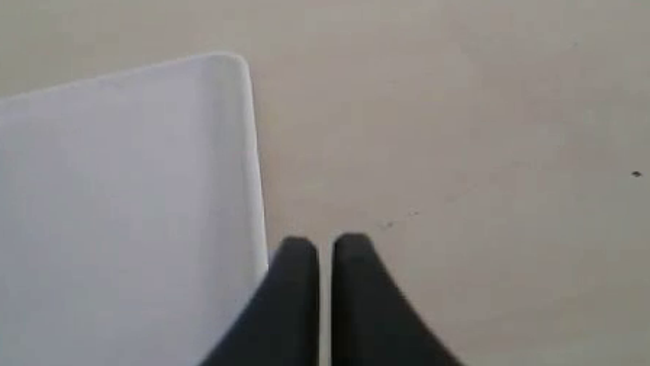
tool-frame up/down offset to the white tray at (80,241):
Down 13.5 centimeters
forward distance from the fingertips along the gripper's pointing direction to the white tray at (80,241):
23.0 centimeters
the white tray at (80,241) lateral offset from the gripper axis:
Left 12.7 centimeters
